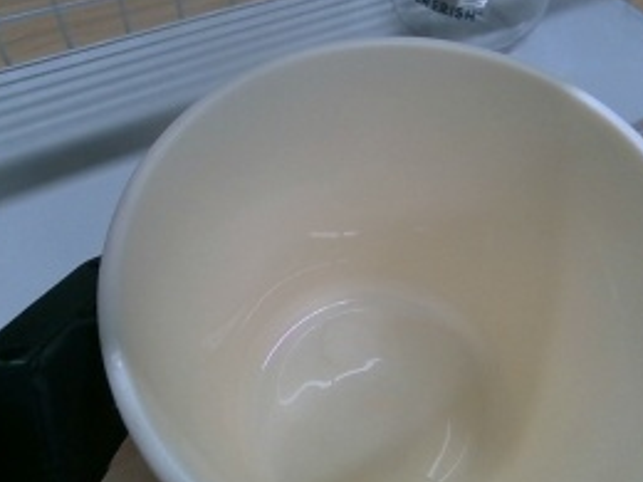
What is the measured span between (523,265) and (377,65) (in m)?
0.047

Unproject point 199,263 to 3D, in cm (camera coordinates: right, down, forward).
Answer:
(-2.1, 0.4, 9.1)

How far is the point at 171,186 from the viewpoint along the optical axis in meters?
0.081

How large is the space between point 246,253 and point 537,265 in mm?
54

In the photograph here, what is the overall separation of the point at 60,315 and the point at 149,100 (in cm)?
16.2

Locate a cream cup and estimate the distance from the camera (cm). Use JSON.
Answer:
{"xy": [414, 302], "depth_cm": 13.1}

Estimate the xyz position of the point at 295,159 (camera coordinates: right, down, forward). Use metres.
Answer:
(-0.005, -0.015, 0.098)

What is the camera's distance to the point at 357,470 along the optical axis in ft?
0.351

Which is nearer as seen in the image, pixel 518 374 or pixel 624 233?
pixel 624 233

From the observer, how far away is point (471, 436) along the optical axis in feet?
0.360

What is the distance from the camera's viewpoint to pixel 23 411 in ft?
0.209

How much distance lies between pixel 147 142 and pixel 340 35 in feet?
0.338

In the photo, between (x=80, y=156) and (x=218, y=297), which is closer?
(x=218, y=297)

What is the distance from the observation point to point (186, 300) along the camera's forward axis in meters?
0.089

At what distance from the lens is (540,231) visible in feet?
0.317

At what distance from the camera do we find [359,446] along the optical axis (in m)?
0.111

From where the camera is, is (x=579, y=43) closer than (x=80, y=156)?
No

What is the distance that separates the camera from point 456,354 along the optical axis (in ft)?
0.401
